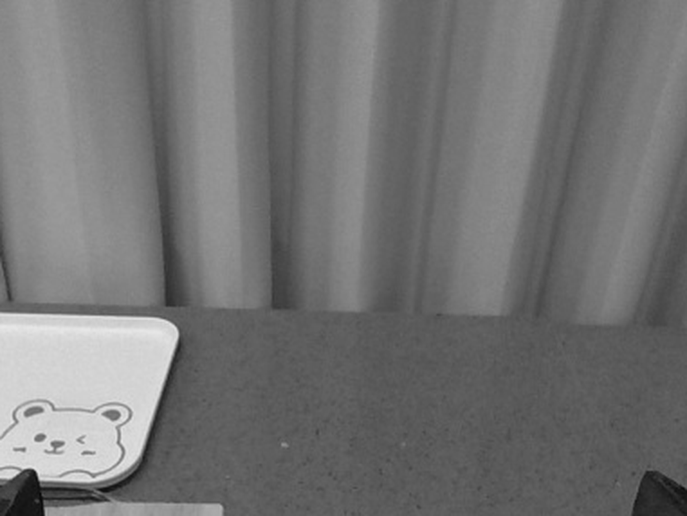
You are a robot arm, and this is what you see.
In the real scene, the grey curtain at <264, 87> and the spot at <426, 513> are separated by 39.4 centimetres, point to point.
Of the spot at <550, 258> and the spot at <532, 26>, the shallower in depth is the spot at <532, 26>.
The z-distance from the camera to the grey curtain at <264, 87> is 66.1 centimetres.
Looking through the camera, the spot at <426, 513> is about 48.3 centimetres away.
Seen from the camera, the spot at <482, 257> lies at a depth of 73.7 centimetres.
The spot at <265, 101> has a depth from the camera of 66.6 centimetres.
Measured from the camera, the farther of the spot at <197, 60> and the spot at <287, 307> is the spot at <287, 307>.
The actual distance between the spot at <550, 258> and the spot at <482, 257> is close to 8.4 centimetres.
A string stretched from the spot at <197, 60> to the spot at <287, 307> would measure 27.1 centimetres.
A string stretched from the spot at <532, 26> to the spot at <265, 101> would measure 23.5 centimetres.
